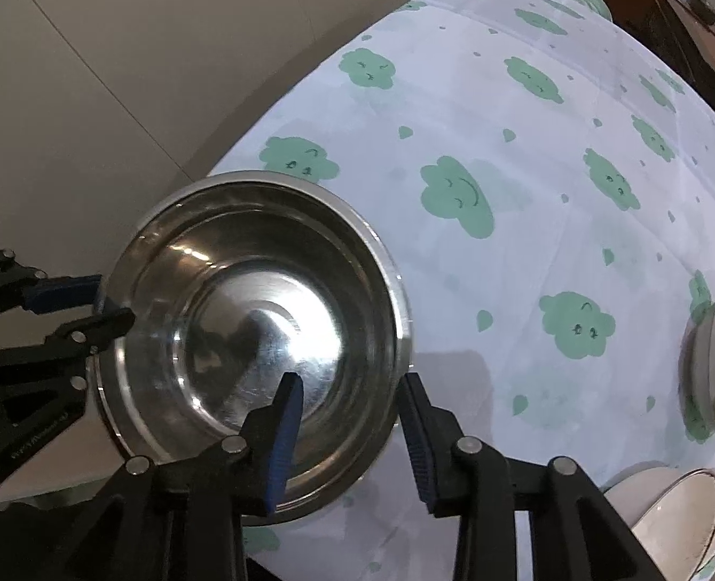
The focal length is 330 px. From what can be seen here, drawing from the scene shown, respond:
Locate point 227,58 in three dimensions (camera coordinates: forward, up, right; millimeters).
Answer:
(407, 383, -209)

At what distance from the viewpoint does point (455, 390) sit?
0.613 ft

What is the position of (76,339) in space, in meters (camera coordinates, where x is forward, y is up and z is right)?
(0.106, -0.021, -0.126)

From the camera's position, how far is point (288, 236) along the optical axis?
16.6 centimetres

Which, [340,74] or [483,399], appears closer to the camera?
[483,399]

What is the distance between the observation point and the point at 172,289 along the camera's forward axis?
0.557ft

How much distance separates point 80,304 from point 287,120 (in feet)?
0.684

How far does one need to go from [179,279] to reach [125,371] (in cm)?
6.5

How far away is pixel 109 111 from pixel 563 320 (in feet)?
1.779

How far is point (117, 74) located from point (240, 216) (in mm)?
358

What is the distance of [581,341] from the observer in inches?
7.33

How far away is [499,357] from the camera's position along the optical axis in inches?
7.46

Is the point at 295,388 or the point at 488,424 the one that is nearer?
the point at 295,388

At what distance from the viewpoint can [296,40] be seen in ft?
1.655

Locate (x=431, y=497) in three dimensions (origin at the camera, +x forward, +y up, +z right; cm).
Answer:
(6.3, -4.7, 1.7)

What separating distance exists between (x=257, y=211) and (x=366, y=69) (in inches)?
7.65

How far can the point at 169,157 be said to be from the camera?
437 mm

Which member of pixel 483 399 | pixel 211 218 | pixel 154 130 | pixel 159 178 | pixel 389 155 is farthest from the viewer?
pixel 159 178

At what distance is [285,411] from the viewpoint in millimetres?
89

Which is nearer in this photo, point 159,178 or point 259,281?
point 259,281

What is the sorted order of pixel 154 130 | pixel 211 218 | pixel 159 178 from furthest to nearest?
1. pixel 159 178
2. pixel 154 130
3. pixel 211 218

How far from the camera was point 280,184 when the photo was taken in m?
0.149

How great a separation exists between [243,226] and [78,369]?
11.1 cm
